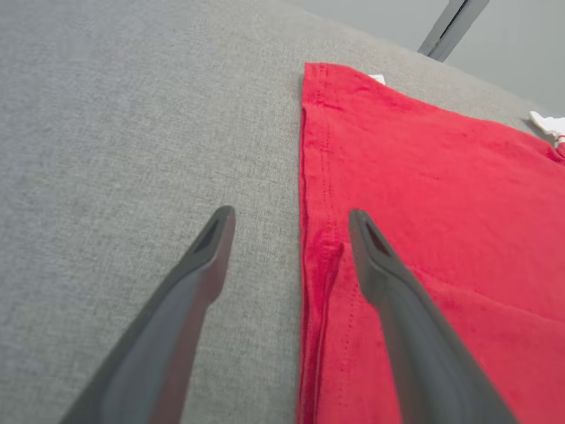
Question: Find the depth of the garment seen at 465,224. Tell me briefly.
Answer: Approximately 18.8 centimetres.

Question: Which one is less deep in the scene, pixel 458,80 or pixel 131,104? Tell me briefly.
Answer: Pixel 131,104 is the nearer one.

Question: For my depth test, please say which of pixel 69,151 and pixel 557,86 is the farther object. Tell me briefly.
Answer: Pixel 557,86 is the more distant one.

Question: How far off is pixel 309,201 from whoever took this picture? Tell me briefly.
Answer: Maybe 16.1 centimetres.

Question: Compute the depth of pixel 438,143 in camera coordinates. Tell me briefly.
Answer: Its depth is about 22.4 centimetres.

Question: Next, the distance between the garment seen at 465,224 and pixel 438,143. Tell me briefly.
Answer: It comes to 7.2 centimetres.

